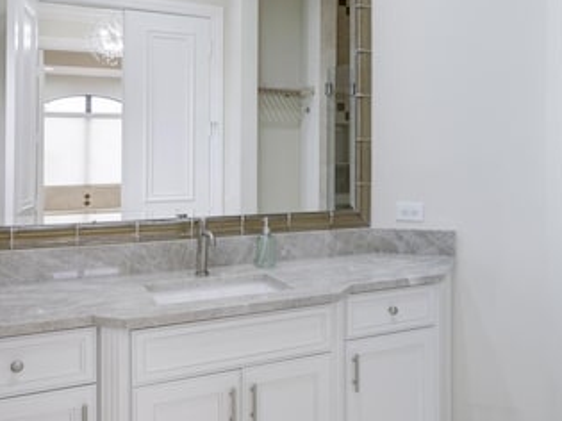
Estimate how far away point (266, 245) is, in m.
2.285
